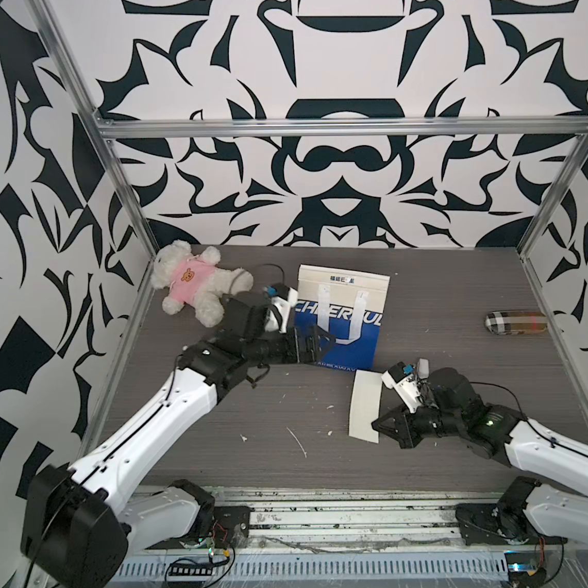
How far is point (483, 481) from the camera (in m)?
0.81
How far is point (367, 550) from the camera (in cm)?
73.0
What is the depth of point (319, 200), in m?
1.14
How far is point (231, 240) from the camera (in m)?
1.25
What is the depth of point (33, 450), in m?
0.76
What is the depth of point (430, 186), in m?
1.10
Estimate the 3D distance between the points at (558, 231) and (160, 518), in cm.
116.9
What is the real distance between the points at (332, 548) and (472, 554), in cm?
26.1
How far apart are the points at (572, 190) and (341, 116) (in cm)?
66.0
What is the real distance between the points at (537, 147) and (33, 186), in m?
1.16
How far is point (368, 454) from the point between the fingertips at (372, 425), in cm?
9.9
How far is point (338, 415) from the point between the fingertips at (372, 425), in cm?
13.3
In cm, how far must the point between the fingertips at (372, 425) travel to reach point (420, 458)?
14.8
